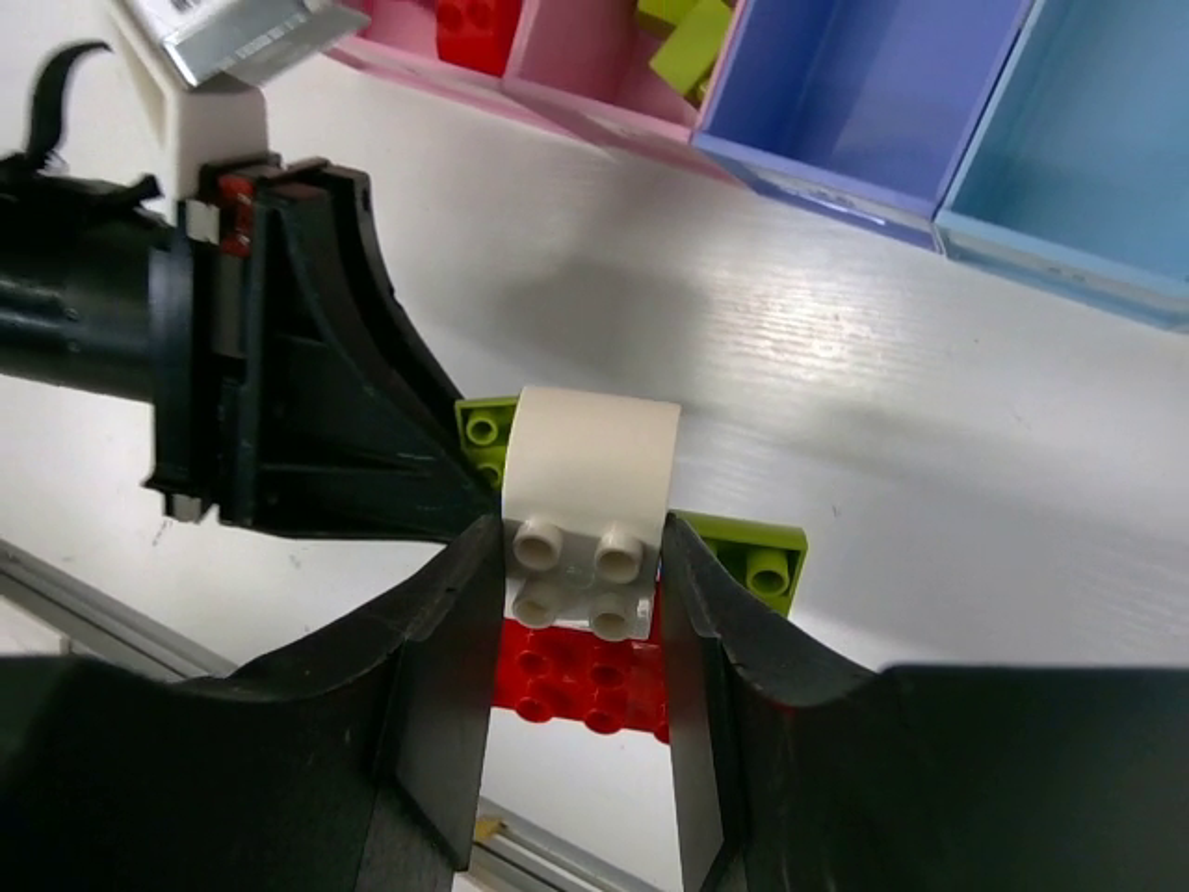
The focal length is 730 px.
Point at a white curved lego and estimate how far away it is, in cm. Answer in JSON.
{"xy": [591, 487], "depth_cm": 13.6}
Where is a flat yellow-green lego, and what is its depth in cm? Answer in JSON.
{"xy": [757, 556], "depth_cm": 16.6}
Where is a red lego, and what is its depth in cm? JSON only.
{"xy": [580, 677], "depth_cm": 16.0}
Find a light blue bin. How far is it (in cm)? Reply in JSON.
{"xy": [1097, 149], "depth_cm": 23.3}
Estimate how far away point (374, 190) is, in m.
0.37
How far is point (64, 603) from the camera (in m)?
0.54
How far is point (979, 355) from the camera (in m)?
0.26
